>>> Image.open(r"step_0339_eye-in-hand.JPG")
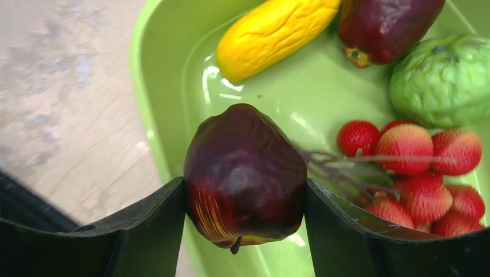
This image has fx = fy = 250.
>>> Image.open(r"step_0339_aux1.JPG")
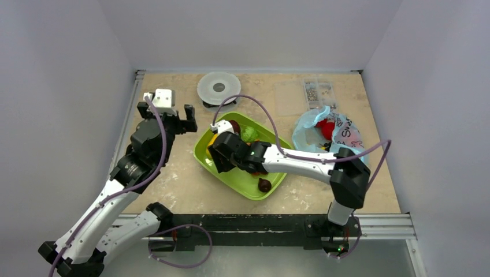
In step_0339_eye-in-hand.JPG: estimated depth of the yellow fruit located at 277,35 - 201 millimeters
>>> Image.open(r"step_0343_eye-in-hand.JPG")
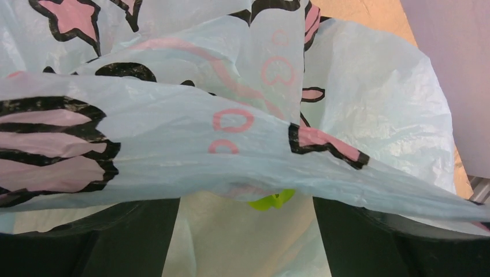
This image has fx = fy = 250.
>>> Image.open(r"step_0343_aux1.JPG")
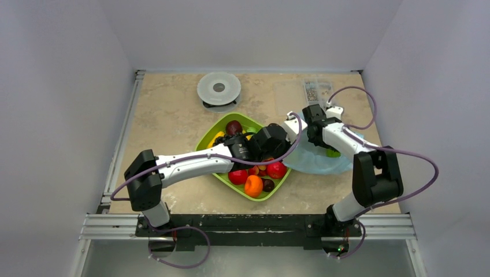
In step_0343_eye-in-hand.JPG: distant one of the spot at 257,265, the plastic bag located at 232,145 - the spot at 257,265
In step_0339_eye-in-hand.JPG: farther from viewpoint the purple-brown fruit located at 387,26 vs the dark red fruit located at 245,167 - the purple-brown fruit
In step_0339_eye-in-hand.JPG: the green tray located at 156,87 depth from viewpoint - 191 millimeters
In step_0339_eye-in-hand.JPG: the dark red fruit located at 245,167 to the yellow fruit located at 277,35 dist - 133 millimeters
